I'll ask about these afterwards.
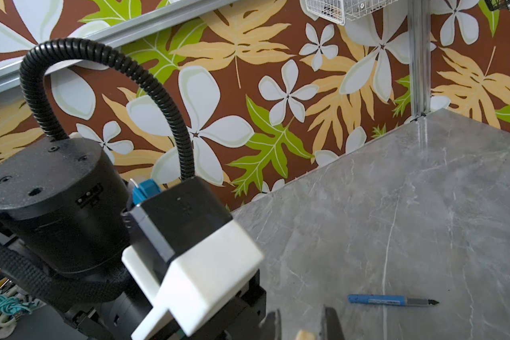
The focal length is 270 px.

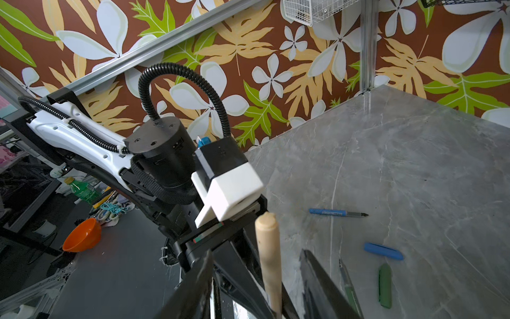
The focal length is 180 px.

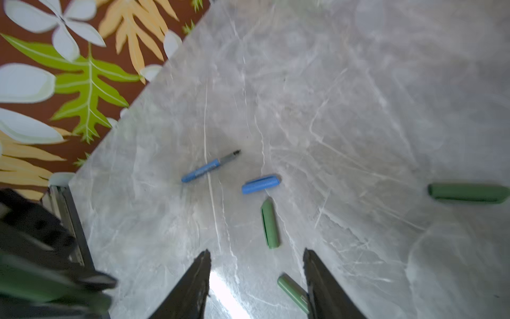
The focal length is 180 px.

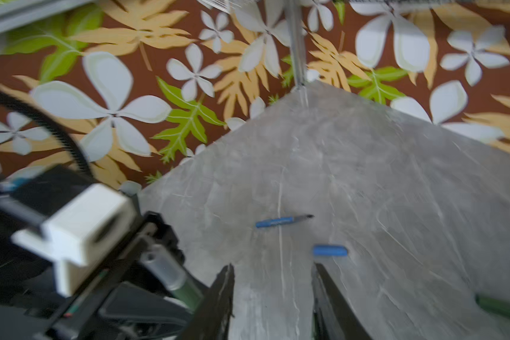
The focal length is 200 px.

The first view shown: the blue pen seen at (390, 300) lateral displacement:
Right by 0.144 m
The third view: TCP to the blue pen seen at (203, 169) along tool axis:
0.212 m
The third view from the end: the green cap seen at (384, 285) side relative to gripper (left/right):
Right
